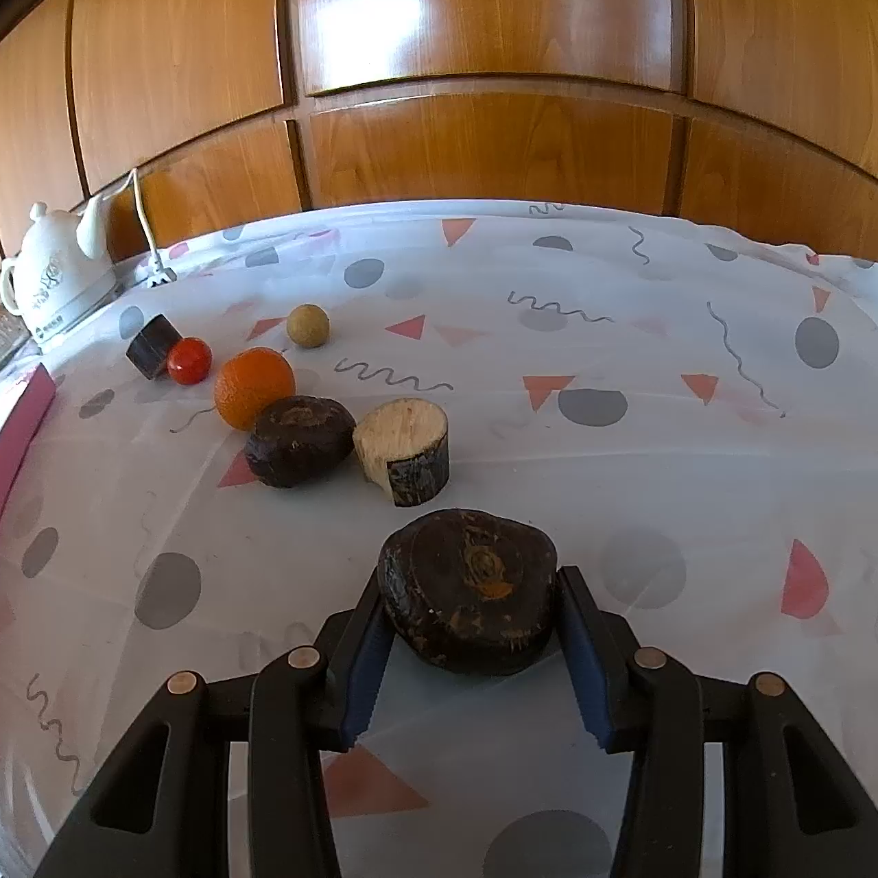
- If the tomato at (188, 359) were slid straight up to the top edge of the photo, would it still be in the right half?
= no
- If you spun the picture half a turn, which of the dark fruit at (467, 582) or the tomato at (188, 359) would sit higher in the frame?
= the dark fruit
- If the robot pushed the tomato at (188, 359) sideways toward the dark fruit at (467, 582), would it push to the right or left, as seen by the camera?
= right
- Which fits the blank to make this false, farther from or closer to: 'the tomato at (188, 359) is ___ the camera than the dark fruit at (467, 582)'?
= closer to
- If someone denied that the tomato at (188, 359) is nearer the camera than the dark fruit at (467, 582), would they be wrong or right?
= right
